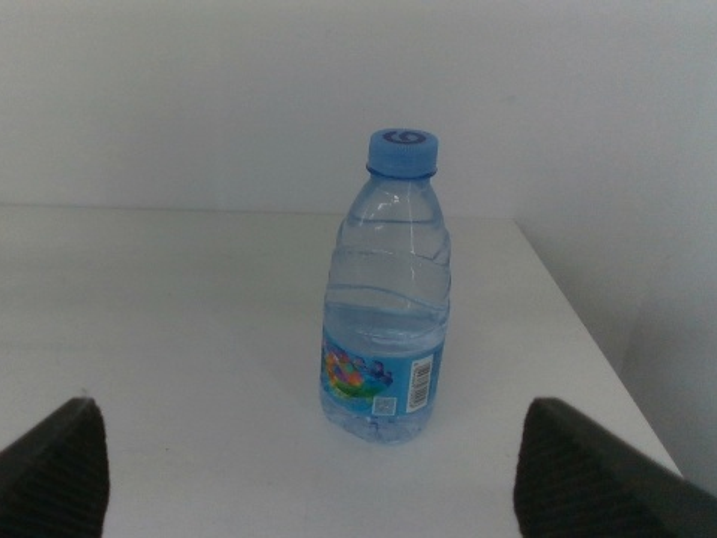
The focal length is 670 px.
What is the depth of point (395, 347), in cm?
33.9
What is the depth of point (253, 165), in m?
0.632
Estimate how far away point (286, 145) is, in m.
0.622
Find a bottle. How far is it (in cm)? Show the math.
Pixel: (389, 275)
Endpoints: (327, 282), (449, 289)
Size in the image = √((449 - 327)² + (289 - 282)²) = 122 px
Real size ≈ 6.2 cm
Depth = focal length · real size / size in the image = 670 · 6.2 / 122 = 34.0 cm
